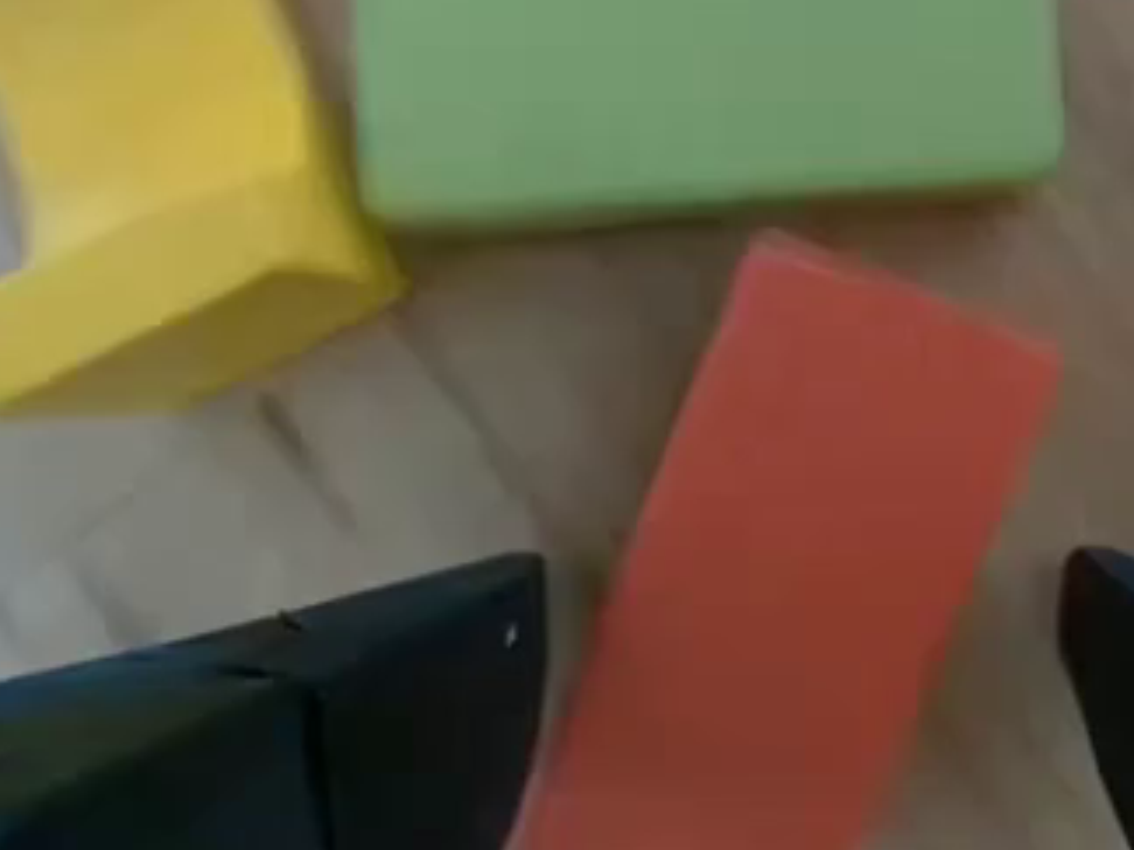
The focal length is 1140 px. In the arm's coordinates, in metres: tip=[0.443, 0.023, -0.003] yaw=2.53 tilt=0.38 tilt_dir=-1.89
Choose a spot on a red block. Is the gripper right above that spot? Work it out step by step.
Red block: pixel (792, 599)
Going straight down, the gripper lands at: (808, 605)
Error right in the picture ~ -0.001 m
Error up in the picture ~ 0.003 m
Picture right, in the arm's axes = (cos(yaw), sin(yaw)) = (cos(2.53), sin(2.53)) = (-0.819, 0.574)
Picture up, in the arm's axes = (-sin(yaw), cos(yaw)) = (-0.574, -0.819)
Move = error right * picture right + error up * picture up = -0.001 * (-0.819, 0.574) + 0.003 * (-0.574, -0.819) = (-0.001, -0.003) m
Goal = tip + move = (0.443, 0.023) + (-0.001, -0.003) = (0.442, 0.020) m
Length of the move = sqrt((-0.001)**2 + (-0.003)**2) = 0.003 m
Lined up (within 0.02 m)? 0.003 < 0.02, so yes
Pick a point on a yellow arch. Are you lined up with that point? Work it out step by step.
Yellow arch: pixel (106, 71)
Going straight down, the gripper lands at: (808, 605)
Error right in the picture ~ -0.057 m
Error up in the picture ~ 0.047 m
Picture right, in the arm's axes = (cos(yaw), sin(yaw)) = (cos(2.53), sin(2.53)) = (-0.819, 0.574)
Picture up, in the arm's axes = (-sin(yaw), cos(yaw)) = (-0.574, -0.819)
Move = error right * picture right + error up * picture up = -0.057 * (-0.819, 0.574) + 0.047 * (-0.574, -0.819) = (0.020, -0.071) m
Goal = tip + move = (0.443, 0.023) + (0.020, -0.071) = (0.463, -0.048) m
Length of the move = sqrt(0.020**2 + (-0.071)**2) = 0.074 m
Lined up (within 0.02 m)? 0.074 >= 0.02, so no
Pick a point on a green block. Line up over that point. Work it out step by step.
Green block: pixel (701, 29)
Going straight down, the gripper lands at: (808, 605)
Error right in the picture ~ -0.008 m
Error up in the picture ~ 0.050 m
Picture right, in the arm's axes = (cos(yaw), sin(yaw)) = (cos(2.53), sin(2.53)) = (-0.819, 0.574)
Picture up, in the arm's axes = (-sin(yaw), cos(yaw)) = (-0.574, -0.819)
Move = error right * picture right + error up * picture up = -0.008 * (-0.819, 0.574) + 0.050 * (-0.574, -0.819) = (-0.022, -0.046) m
Goal = tip + move = (0.443, 0.023) + (-0.022, -0.046) = (0.421, -0.023) m
Length of the move = sqrt((-0.022)**2 + (-0.046)**2) = 0.051 m
Lined up already (within 0.02 m)? 0.051 >= 0.02, so no
